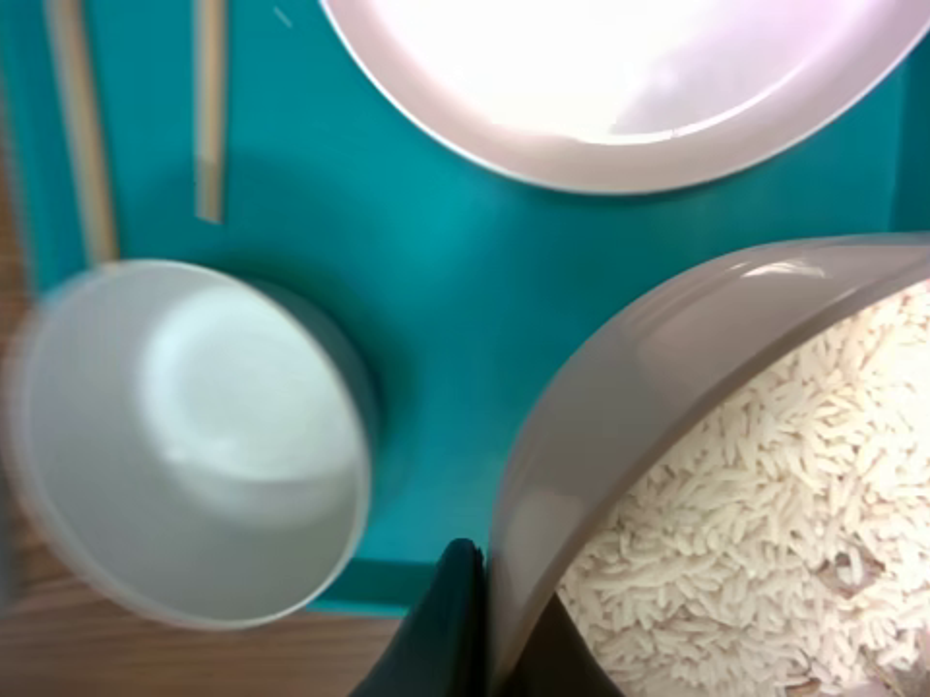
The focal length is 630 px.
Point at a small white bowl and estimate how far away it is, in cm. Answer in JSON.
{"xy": [188, 405], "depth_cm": 23.6}
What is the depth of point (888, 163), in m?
0.18
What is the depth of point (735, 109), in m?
0.18
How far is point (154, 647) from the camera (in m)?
0.28
